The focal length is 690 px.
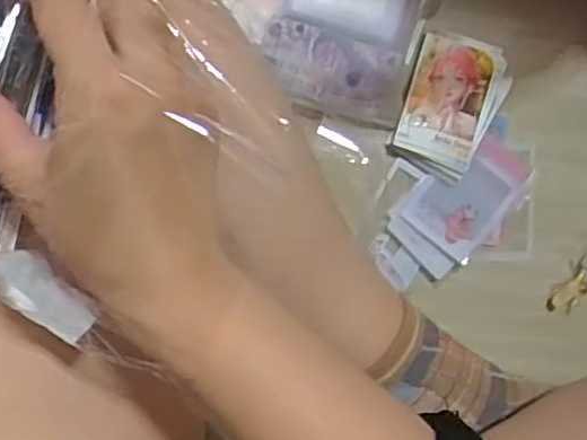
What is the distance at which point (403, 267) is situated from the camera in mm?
491

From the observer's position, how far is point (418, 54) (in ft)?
1.56

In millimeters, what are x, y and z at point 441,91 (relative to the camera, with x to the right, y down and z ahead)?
(101, -88, 475)

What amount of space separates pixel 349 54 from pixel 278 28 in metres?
0.05

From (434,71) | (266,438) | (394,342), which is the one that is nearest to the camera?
(266,438)

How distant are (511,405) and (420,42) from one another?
0.25 metres

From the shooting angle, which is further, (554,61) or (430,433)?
(554,61)

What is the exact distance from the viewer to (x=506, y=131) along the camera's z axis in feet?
1.63

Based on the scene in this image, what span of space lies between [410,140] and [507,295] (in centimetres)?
14.7

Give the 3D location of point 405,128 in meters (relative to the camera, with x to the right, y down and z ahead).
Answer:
(0.076, -0.063, 0.472)

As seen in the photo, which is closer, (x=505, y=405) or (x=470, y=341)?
(x=505, y=405)

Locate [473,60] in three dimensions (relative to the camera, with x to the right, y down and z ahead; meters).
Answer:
(0.124, -0.110, 0.480)

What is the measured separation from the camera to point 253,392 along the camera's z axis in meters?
0.24

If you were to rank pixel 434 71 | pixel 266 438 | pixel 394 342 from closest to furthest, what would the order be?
pixel 266 438 < pixel 394 342 < pixel 434 71

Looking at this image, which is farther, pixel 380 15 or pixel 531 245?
pixel 531 245

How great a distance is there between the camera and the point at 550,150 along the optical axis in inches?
20.16

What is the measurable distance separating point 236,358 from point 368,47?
0.26 m

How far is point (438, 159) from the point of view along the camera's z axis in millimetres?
478

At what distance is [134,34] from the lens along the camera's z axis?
234 millimetres

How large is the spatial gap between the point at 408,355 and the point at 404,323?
0.067 feet

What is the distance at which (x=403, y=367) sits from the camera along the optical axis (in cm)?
43.4

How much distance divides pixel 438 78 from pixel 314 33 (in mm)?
97

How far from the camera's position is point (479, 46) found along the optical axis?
0.48m
